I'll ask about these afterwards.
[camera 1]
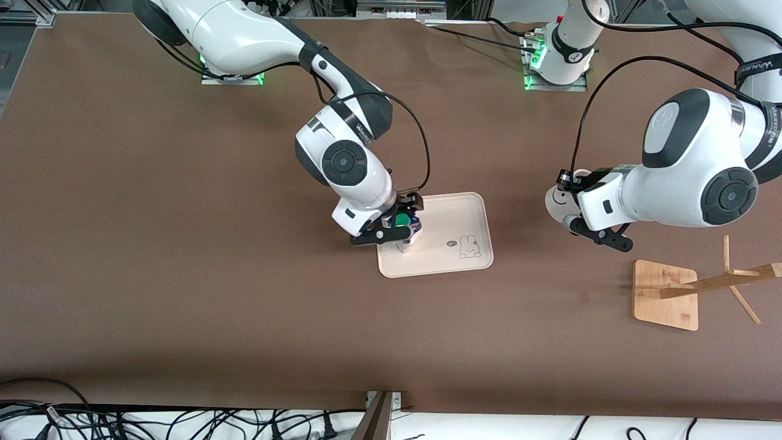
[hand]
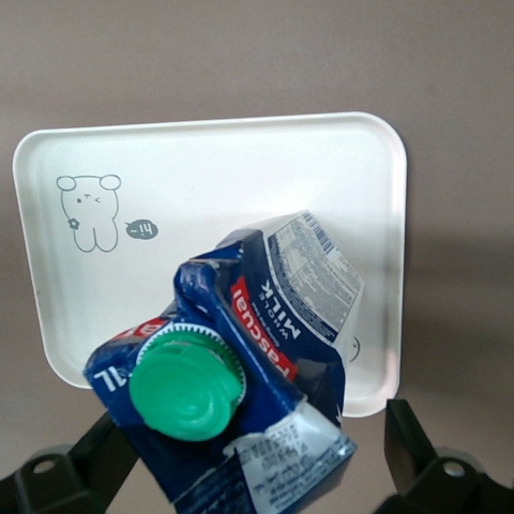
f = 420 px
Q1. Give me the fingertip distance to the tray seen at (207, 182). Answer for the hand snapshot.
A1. 19.7 cm

